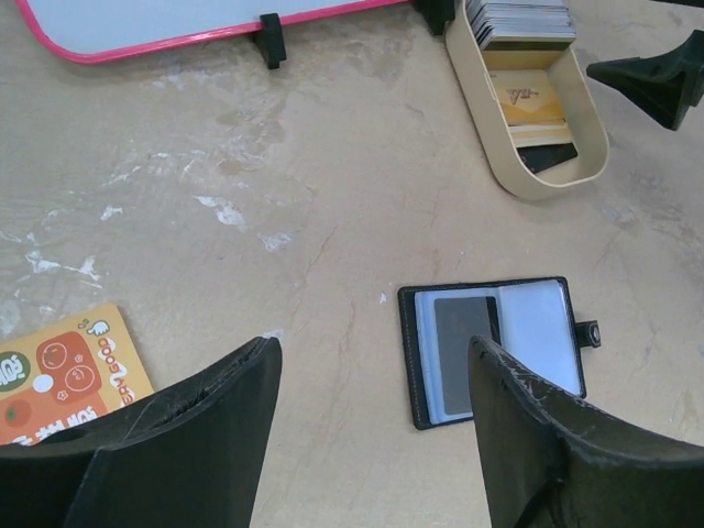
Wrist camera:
<question>Estimate, in the real 3D scene, the distance from the surface at [684, 403] to the surface at [314, 365]. Answer in millimeters. Answer in a sentence.</question>
<answer>The distance of the surface at [684, 403] from the surface at [314, 365] is about 347 mm.</answer>
<question>Tell me the distance between the camera and the surface at [589, 266]. Answer in millimeters. Answer in a sentence.</question>
<answer>Seen from the camera, the surface at [589, 266] lies at a depth of 409 mm.</answer>
<question>What's the distance from my viewpoint to the surface at [314, 365] (millimeters)? Answer in a sentence.</question>
<answer>The surface at [314, 365] has a depth from the camera of 331 mm.</answer>
<question>Please determine how far apart the surface at [287, 254] and the surface at [589, 266] are. Answer in millimeters. Answer in a sentence.</question>
<answer>The distance of the surface at [287, 254] from the surface at [589, 266] is about 268 mm.</answer>
<question>Estimate the camera's range to the surface at [287, 254]. Answer in millimeters. Answer in a sentence.</question>
<answer>The picture puts the surface at [287, 254] at a depth of 343 mm.</answer>
<question>What's the distance from my viewpoint to the surface at [117, 267] (millimeters)? Answer in a sentence.</question>
<answer>The surface at [117, 267] lies at roughly 314 mm from the camera.</answer>
